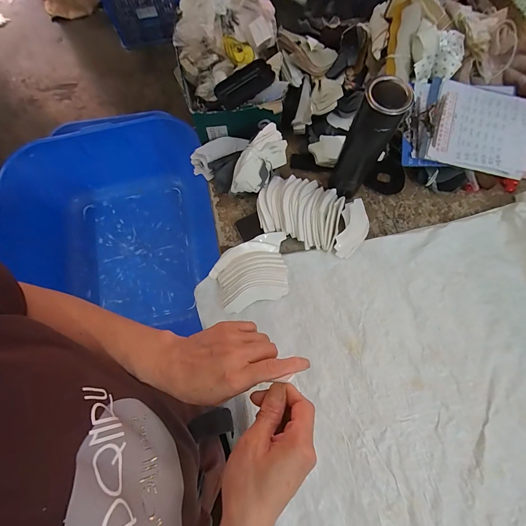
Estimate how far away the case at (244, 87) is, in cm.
53.7
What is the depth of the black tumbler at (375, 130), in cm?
48.2
